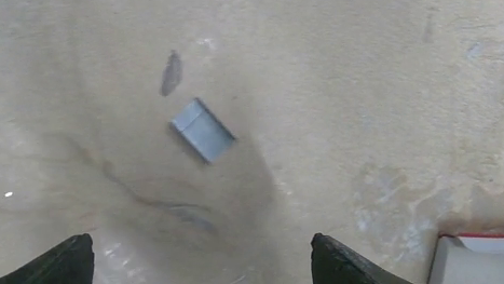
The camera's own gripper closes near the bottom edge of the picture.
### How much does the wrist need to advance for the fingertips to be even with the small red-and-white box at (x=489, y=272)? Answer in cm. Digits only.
2.1

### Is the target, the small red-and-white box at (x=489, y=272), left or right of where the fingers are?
right

